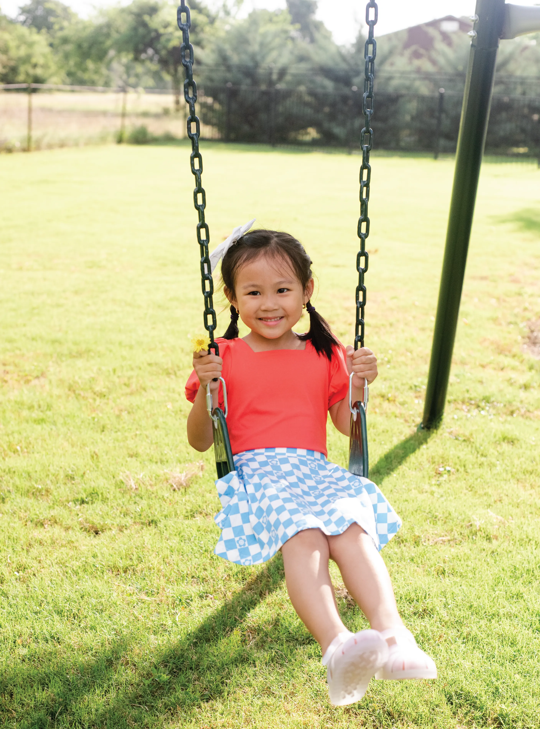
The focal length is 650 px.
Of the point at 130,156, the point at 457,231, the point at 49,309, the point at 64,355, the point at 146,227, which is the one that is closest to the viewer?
the point at 457,231

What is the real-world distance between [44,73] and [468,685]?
51.8 m

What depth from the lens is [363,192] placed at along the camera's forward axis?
8.64 ft

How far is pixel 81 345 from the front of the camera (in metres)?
5.30

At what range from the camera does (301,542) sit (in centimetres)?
196

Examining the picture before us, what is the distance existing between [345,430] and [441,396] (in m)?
1.60

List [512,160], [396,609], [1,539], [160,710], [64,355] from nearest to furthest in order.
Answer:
[396,609], [160,710], [1,539], [64,355], [512,160]

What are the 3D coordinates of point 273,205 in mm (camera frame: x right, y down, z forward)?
(69, -2855, 11617)

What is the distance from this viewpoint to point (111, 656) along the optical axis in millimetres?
2348

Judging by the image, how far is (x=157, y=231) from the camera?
31.4 ft

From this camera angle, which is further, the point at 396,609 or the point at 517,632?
the point at 517,632

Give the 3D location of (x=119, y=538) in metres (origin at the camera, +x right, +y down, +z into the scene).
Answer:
(-0.69, 0.80, 2.98)

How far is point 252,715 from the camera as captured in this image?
83.8 inches

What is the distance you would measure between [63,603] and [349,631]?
1279 millimetres

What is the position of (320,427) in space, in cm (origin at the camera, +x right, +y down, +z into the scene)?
(19, 25, 251)

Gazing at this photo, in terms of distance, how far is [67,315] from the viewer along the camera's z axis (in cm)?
600

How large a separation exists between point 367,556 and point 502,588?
107cm

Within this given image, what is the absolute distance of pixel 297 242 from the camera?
2.52m

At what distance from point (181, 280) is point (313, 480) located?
16.7 feet

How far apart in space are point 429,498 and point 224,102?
81.2 ft

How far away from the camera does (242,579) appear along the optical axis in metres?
2.77

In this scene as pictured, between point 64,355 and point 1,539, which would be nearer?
point 1,539
